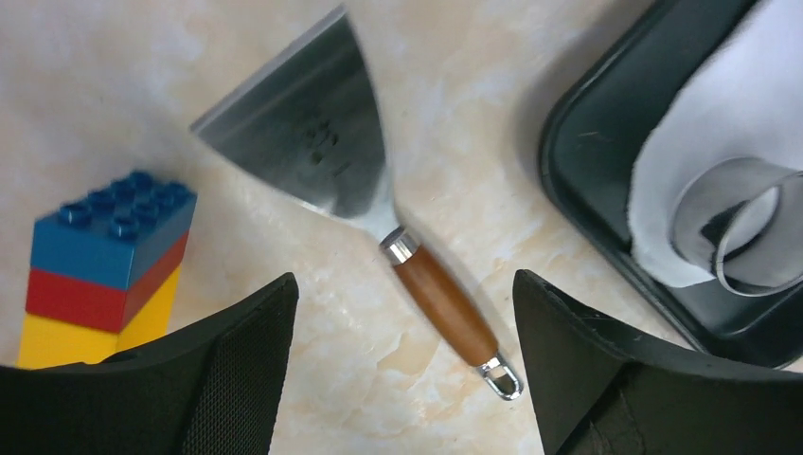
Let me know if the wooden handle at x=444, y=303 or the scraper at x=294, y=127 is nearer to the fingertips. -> Closer one's the wooden handle.
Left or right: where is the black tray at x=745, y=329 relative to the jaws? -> Right.
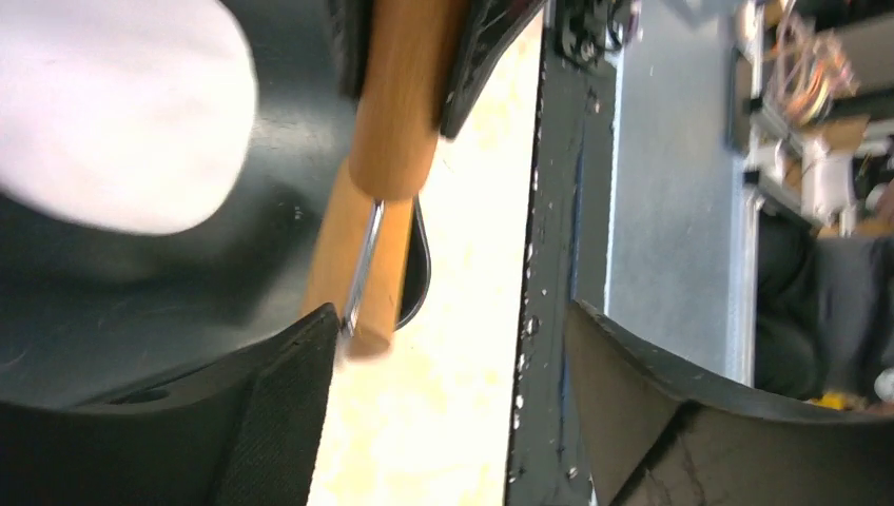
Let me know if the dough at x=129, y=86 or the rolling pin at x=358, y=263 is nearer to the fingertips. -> Closer one's the rolling pin.
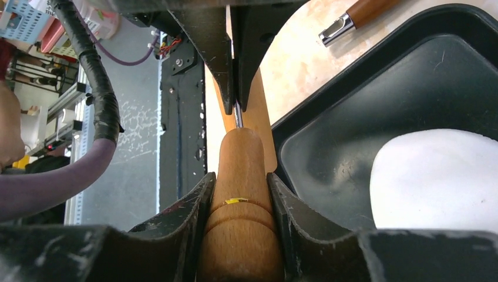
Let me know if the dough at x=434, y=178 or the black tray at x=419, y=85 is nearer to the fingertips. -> Closer one's the dough.
